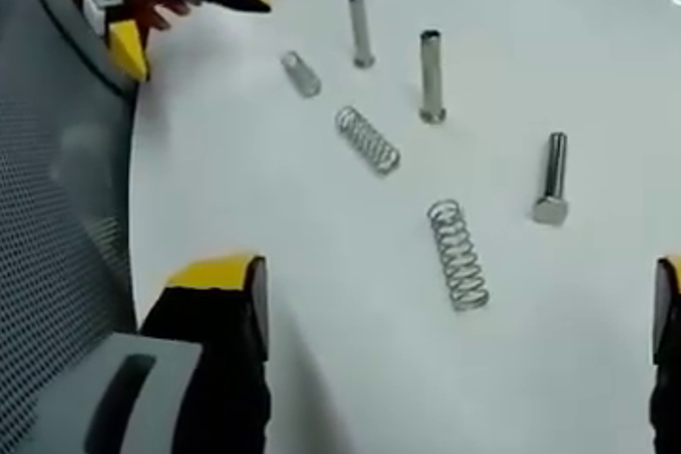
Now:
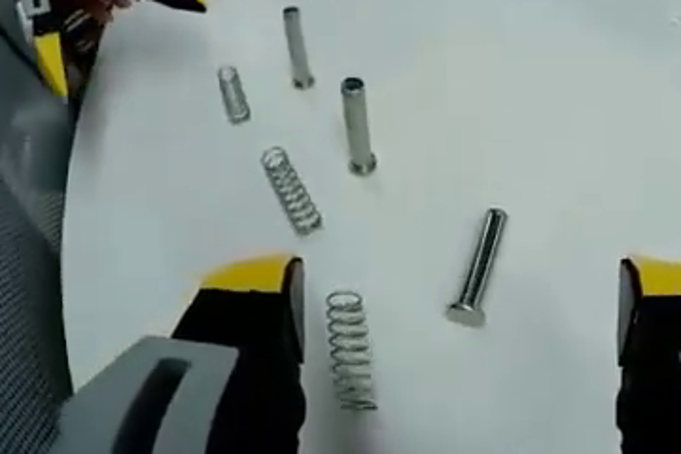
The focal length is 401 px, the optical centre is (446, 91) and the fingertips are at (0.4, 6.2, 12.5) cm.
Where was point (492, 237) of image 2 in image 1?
[559, 148]
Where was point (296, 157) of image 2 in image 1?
[367, 114]
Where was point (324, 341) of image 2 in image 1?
[426, 251]
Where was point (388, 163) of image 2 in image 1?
[454, 113]
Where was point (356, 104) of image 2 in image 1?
[432, 51]
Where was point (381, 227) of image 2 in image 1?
[458, 159]
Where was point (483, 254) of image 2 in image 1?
[553, 165]
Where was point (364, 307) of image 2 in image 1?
[462, 215]
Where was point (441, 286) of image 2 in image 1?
[522, 197]
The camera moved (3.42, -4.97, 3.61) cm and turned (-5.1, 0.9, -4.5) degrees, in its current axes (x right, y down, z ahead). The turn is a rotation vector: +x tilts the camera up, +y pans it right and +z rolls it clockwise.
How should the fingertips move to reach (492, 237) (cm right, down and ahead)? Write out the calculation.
Same point in image 1: (559, 148)
Lens distortion: small
Without the rotation = (559, 148) rotated by (5.1, -0.9, 4.5) degrees = (548, 120)
Shift in y = 120 - 237 = -117 px
Pixels from centre = 120 - 91 = 29 px
Depth = (focal length · move down - pixels from centre · move ahead) / shift = (401 · (-4.97) - 29 · 3.61) / (-117) = (-1992.97 - 104.69) / (-117) = -2097.66 / (-117) = 17.9 cm
Right of the camera ≈ 2.1 cm
Down from the camera ≈ 6.9 cm
From the fingertips = (right, down, depth) - fingertips = (2.1, 6.9, 17.9) - (0.4, 6.2, 12.5) = (1.7, 0.7, 5.4) cm
Between the fingers? no
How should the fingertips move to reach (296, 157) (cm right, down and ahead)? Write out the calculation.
Same point in image 1: (367, 114)
Lens distortion: small
Without the rotation = (367, 114) rotated by (5.1, -0.9, 4.5) degrees = (360, 72)
Shift in y = 72 - 157 = -85 px
Pixels from centre = 72 - 91 = -19 px
Depth = (focal length · move down - pixels from centre · move ahead) / shift = (401 · (-4.97) - (-19) · 3.61) / (-85) = (-1992.97 - (-68.59)) / (-85) = -1924.38 / (-85) = 22.6 cm
Right of the camera ≈ -9.0 cm
Down from the camera ≈ 4.0 cm
From the fingertips = (right, down, depth) - fingertips = (-9.0, 4.0, 22.6) - (0.4, 6.2, 12.5) = (-9.4, -2.2, 10.1) cm
Between the fingers? no
